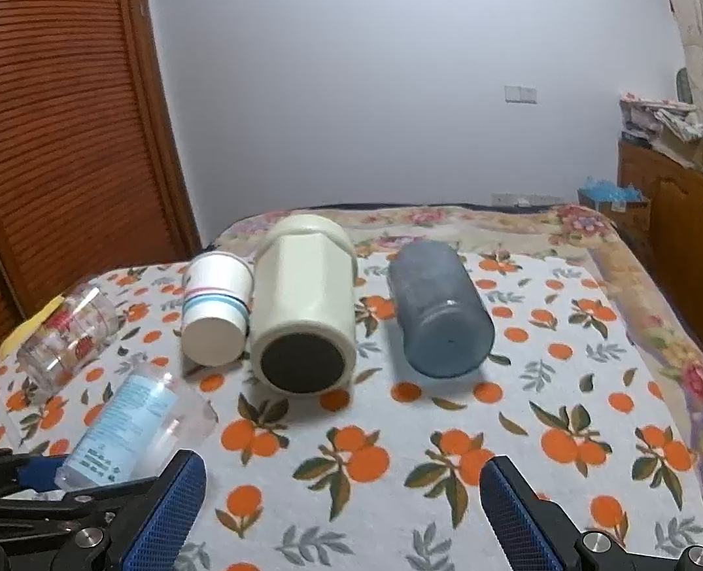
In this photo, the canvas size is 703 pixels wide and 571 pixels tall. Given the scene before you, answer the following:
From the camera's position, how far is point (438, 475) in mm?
202

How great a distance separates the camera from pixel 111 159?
1039 mm

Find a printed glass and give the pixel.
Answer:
(69, 336)

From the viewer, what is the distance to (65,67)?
79.6 cm

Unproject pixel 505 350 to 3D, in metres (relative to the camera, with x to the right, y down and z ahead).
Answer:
(0.119, 0.048, 0.293)

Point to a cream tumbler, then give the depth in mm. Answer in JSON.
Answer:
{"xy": [305, 313], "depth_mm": 240}

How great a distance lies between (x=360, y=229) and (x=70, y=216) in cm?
88.8

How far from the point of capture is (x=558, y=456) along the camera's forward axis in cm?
19.9

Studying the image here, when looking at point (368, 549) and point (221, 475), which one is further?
point (221, 475)

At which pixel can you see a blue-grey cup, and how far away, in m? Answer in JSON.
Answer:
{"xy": [439, 313], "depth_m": 0.249}

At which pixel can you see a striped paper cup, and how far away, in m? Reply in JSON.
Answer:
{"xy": [216, 316], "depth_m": 0.287}

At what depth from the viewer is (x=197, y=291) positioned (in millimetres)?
310

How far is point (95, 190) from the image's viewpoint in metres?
0.977

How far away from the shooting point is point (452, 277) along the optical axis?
27.6cm

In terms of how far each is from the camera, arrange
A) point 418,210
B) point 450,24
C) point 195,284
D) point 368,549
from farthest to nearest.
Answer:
point 450,24 → point 418,210 → point 195,284 → point 368,549

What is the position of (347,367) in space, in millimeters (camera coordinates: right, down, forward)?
(-2, 52, 254)

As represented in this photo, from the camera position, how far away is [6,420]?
26.3 cm

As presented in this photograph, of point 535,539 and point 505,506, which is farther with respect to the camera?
point 505,506

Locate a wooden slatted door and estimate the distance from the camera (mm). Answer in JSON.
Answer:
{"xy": [27, 130], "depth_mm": 706}

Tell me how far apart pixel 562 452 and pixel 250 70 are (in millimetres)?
2303

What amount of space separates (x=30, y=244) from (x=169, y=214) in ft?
2.039

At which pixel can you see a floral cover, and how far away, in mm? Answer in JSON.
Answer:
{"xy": [484, 222], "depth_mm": 1297}

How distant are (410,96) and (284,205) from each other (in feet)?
3.158
